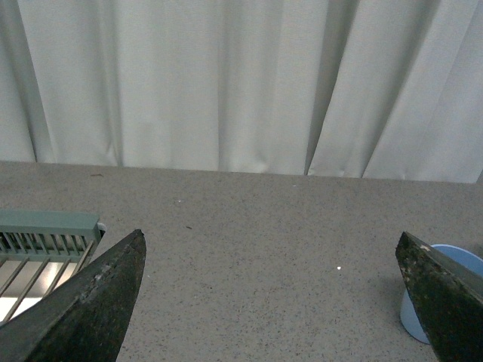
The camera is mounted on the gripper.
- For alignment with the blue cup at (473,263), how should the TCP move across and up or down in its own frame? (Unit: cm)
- You'd move 25.6 centimeters right and 17.8 centimeters down.
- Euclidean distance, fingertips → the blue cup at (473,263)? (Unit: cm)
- Looks like 35.6 centimeters.
